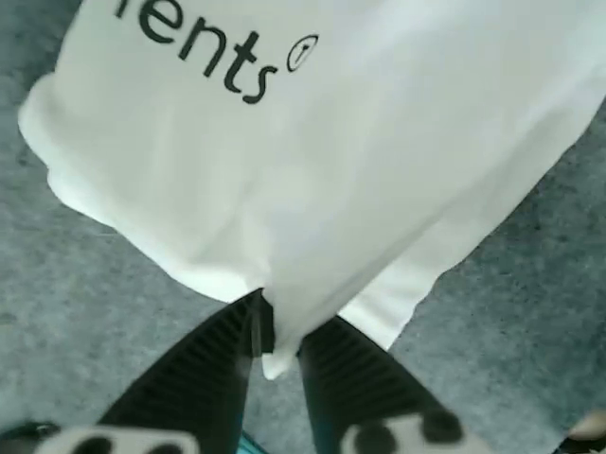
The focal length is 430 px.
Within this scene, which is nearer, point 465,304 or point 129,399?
point 129,399

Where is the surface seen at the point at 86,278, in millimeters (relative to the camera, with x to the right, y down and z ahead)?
(-80, 21, 167)

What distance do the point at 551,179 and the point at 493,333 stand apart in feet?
0.224

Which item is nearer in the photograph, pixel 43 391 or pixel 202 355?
pixel 202 355

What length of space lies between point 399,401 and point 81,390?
0.154 meters

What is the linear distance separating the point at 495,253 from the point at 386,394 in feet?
0.301

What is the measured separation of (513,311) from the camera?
0.179 m

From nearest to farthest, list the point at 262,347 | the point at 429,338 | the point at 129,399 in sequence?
1. the point at 129,399
2. the point at 262,347
3. the point at 429,338

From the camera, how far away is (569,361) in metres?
0.192

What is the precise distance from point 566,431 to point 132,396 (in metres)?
0.220

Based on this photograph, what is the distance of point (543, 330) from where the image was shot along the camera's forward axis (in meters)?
0.184

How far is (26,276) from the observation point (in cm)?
16.5

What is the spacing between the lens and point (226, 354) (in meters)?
0.114

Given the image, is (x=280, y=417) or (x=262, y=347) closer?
(x=262, y=347)

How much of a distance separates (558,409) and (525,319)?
0.062m

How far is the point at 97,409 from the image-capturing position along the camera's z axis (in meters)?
0.198

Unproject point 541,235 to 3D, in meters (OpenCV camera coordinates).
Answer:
(0.092, 0.005, 0.164)

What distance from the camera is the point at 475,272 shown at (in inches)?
6.68

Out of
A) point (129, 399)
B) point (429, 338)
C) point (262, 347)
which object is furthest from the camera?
point (429, 338)

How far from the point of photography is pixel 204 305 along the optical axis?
6.92 inches

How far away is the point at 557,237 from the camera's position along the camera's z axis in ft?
0.539

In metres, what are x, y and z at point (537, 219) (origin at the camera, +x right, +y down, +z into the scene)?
(0.090, -0.001, 0.161)

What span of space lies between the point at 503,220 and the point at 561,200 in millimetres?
21
